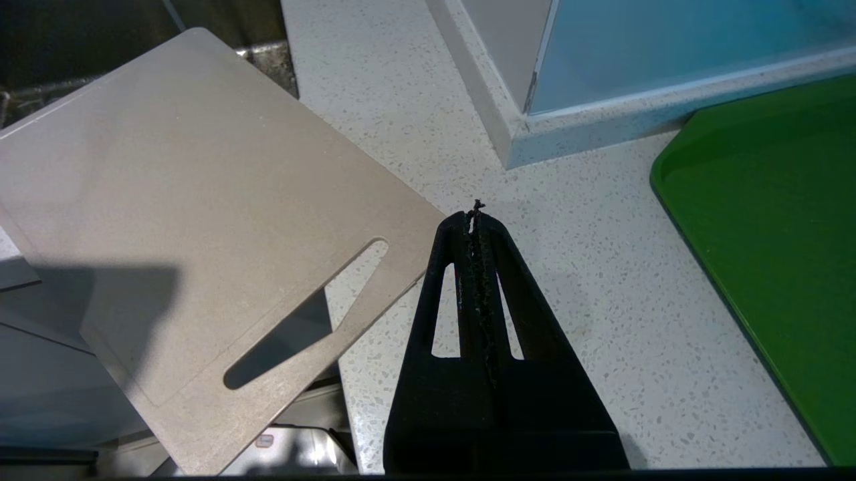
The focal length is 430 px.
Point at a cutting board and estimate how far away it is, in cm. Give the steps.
Position in the image: (201, 220)
Edge pixels: (80, 330), (309, 109)
Span in pixels = √((309 − 80)² + (330 − 109)²) = 318 px
Real span ≈ 24.8 cm
Depth = focal length × real span ÷ span in pixels = 430 × 24.8 ÷ 318 = 33.5 cm
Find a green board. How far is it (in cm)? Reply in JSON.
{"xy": [770, 233], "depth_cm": 34.1}
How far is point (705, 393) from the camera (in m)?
0.285
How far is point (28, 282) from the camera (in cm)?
34.9
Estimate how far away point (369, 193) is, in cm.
35.6
